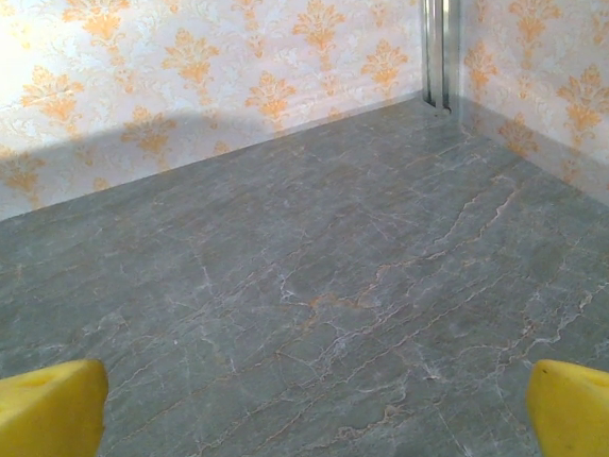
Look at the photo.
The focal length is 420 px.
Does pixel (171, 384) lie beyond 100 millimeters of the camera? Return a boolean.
true
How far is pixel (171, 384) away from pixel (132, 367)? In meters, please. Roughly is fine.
0.03 meters
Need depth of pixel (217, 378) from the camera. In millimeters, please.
224 millimeters
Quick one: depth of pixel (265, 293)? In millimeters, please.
270 millimeters
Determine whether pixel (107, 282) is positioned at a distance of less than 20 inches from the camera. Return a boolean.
true
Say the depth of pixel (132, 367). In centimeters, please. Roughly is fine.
24 centimeters
